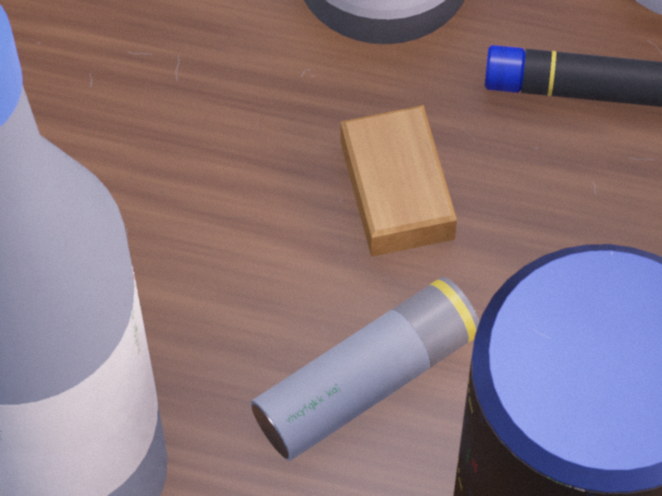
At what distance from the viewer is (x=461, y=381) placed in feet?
2.137

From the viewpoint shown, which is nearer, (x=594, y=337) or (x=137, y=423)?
(x=594, y=337)

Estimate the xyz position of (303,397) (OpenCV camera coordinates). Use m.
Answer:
(-0.008, 0.043, 0.626)

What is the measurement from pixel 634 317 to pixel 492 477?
5.4 centimetres

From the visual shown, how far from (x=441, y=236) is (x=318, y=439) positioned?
80 mm

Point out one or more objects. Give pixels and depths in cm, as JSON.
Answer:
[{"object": "battery", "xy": [365, 368], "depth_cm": 63.1}]

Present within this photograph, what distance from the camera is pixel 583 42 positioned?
0.706 metres

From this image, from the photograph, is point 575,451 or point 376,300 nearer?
point 575,451

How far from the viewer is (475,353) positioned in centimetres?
52.5

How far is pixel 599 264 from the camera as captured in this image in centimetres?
53.3

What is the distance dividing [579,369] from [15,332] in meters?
0.135

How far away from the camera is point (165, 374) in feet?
2.141

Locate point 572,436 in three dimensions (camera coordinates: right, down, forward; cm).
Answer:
(5.7, 4.5, 51.2)

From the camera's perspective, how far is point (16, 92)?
0.444 meters

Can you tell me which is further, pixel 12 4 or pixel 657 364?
pixel 12 4

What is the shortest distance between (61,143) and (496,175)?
139 millimetres

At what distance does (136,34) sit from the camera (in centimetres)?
70.9

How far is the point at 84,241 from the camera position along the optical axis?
497 mm
